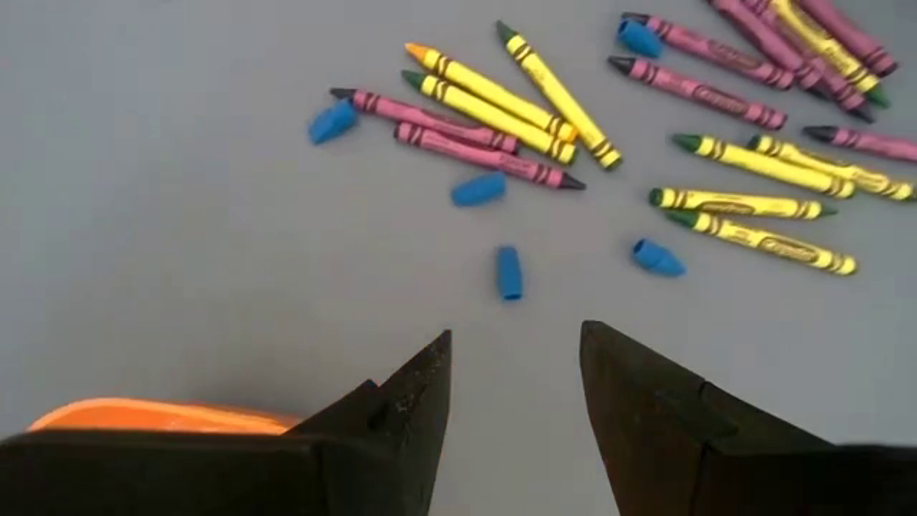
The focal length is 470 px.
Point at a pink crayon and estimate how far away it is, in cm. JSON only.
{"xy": [411, 135], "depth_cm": 21.2}
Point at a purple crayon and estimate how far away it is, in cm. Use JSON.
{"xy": [638, 69], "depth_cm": 22.3}
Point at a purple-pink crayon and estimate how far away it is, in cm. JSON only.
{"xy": [861, 43], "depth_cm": 23.4}
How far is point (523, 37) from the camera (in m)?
0.228
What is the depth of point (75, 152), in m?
0.205
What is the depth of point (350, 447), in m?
0.041
